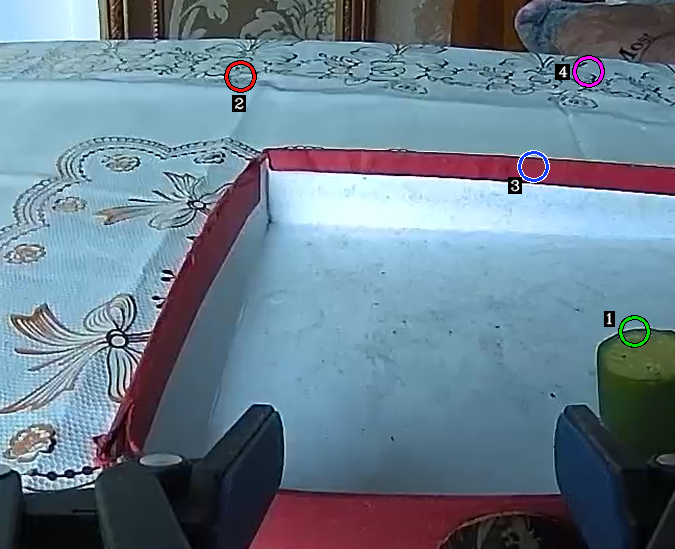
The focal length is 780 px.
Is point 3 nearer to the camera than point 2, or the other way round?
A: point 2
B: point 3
B

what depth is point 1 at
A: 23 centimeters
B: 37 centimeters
A

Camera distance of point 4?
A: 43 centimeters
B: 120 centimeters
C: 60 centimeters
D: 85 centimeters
C

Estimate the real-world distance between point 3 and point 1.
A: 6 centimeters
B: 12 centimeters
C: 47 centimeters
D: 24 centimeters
B

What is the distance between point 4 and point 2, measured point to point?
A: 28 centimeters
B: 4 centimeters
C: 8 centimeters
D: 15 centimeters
A

